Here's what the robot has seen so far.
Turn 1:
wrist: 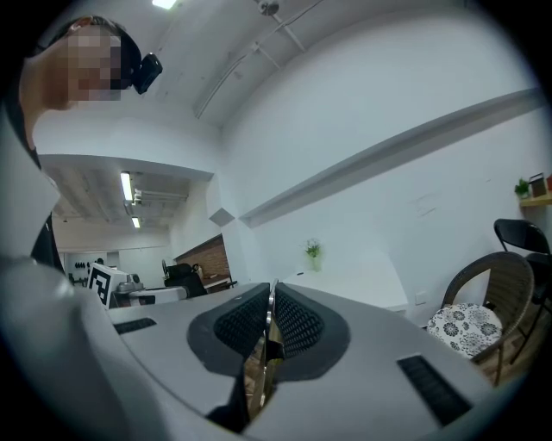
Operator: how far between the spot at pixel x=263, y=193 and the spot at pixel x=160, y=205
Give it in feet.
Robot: Approximately 15.7 ft.
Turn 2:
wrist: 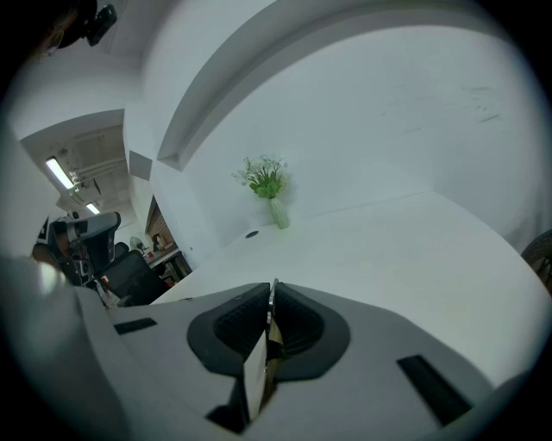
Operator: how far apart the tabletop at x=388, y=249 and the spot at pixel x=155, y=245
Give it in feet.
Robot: Approximately 10.6 ft.
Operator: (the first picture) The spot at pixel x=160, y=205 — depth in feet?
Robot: Approximately 12.6 ft.
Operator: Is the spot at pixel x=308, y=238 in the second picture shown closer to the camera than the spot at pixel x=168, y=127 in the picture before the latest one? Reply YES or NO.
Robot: YES.
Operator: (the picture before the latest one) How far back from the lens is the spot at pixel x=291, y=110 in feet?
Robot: Approximately 3.6 ft.
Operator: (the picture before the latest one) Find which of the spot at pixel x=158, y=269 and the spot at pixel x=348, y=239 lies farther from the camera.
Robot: The spot at pixel x=158, y=269.
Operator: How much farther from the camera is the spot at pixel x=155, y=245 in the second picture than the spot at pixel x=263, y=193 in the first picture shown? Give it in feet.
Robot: 2.3 ft.
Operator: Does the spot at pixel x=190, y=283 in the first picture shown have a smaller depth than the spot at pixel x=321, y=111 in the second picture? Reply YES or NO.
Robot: NO.
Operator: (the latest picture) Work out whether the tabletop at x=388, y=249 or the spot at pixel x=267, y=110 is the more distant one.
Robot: The spot at pixel x=267, y=110.
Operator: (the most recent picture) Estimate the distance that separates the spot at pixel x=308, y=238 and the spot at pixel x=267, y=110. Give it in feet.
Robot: Approximately 1.6 ft.
